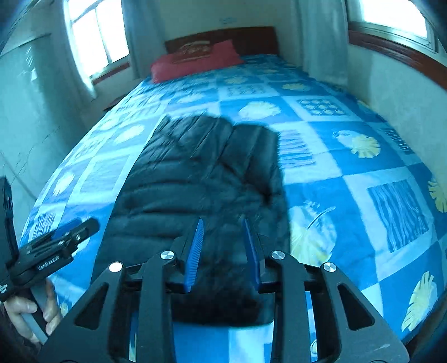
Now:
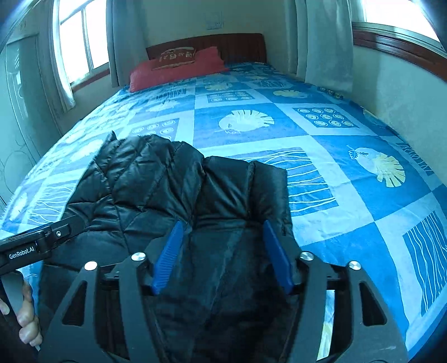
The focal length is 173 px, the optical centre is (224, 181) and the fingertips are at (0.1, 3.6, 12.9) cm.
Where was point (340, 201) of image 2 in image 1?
[318, 162]
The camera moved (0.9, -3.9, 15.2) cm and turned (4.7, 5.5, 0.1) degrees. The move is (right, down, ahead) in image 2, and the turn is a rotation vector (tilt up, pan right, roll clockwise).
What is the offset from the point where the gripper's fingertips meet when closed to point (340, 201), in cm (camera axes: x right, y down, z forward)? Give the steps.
Match in image 1: (318, 162)
Lens distortion: too large to triangulate
Depth by eye ≈ 19.8 cm
Right of the camera ≈ 16.1 cm
Down from the camera ≈ 2.7 cm
Offset = (right, down, depth) - fingertips = (16.1, 2.7, 19.8) - (0.1, 3.6, 12.9) = (16.0, -0.9, 6.9) cm
Between the fingers? no
